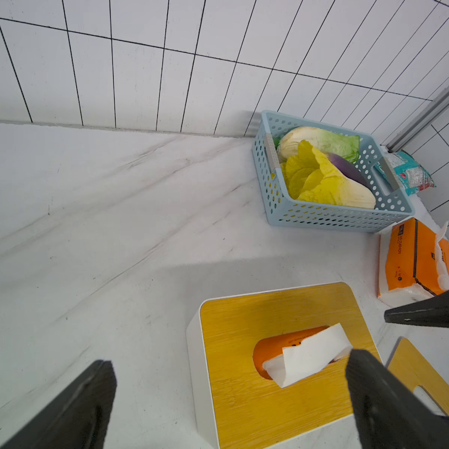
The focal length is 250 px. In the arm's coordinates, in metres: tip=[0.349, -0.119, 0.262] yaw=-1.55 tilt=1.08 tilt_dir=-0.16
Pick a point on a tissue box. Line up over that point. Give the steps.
Tissue box: pixel (250, 414)
Where the gripper would land: (149, 391)
Error right in the picture ≈ 0.084 m
Error up in the picture ≈ -0.019 m
Picture right, in the arm's axes = (cos(yaw), sin(yaw)) = (cos(-1.55), sin(-1.55)) = (0.021, -1.000)
Picture up, in the arm's axes = (-sin(yaw), cos(yaw)) = (1.000, 0.021)
Move = error right × picture right + error up × picture up = 0.084 × (0.021, -1.000) + (-0.019) × (1.000, 0.021) = (-0.017, -0.084) m
New position = tip + move = (0.349, -0.119) + (-0.017, -0.084) = (0.332, -0.203) m
Distance to move = √((-0.017)² + (-0.084)²) = 0.086 m
Lined up already (within 0.02 m)? 0.086 ≥ 0.02, so no
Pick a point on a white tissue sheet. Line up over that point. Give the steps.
White tissue sheet: pixel (322, 348)
Where the gripper would land: (149, 391)
Error right in the picture ≈ 0.129 m
Error up in the picture ≈ 0.026 m
Picture right, in the arm's axes = (cos(yaw), sin(yaw)) = (cos(-1.55), sin(-1.55)) = (0.021, -1.000)
Picture up, in the arm's axes = (-sin(yaw), cos(yaw)) = (1.000, 0.021)
Move = error right × picture right + error up × picture up = 0.129 × (0.021, -1.000) + 0.026 × (1.000, 0.021) = (0.029, -0.128) m
New position = tip + move = (0.349, -0.119) + (0.029, -0.128) = (0.378, -0.247) m
Distance to move = √(0.029² + (-0.128)²) = 0.131 m
Lined up already (within 0.02 m)? 0.131 ≥ 0.02, so no
